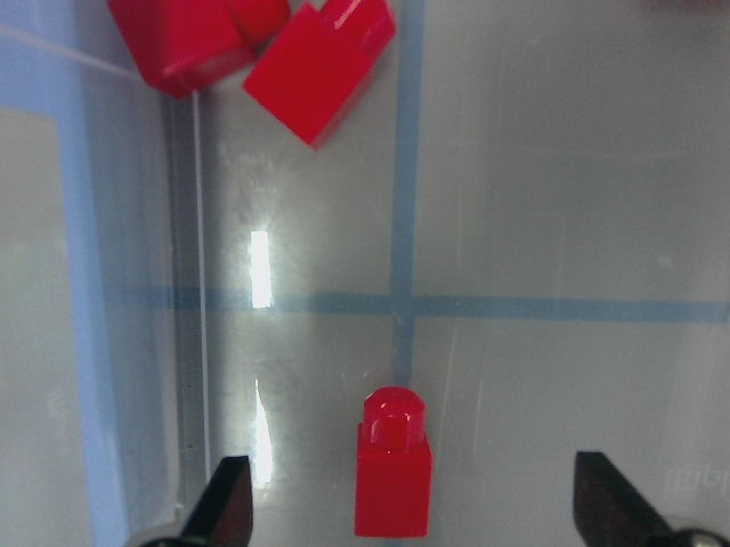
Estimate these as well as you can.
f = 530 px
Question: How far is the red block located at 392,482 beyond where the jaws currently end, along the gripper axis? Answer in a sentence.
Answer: The remaining forward travel before the fingers are even with the red block located at 392,482 is 0.083 m.

